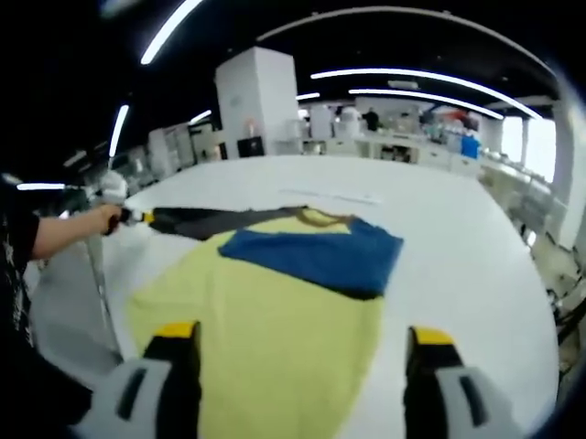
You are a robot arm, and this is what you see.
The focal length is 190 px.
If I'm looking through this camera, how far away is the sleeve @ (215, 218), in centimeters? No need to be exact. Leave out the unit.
46
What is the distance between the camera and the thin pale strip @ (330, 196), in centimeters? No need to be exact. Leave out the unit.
50
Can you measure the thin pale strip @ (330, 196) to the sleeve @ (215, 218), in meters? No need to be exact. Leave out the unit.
0.31
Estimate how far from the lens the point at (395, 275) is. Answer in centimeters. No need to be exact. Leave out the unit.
24
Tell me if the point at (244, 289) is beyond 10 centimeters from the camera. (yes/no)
yes
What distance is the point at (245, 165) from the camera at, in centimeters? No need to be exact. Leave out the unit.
107
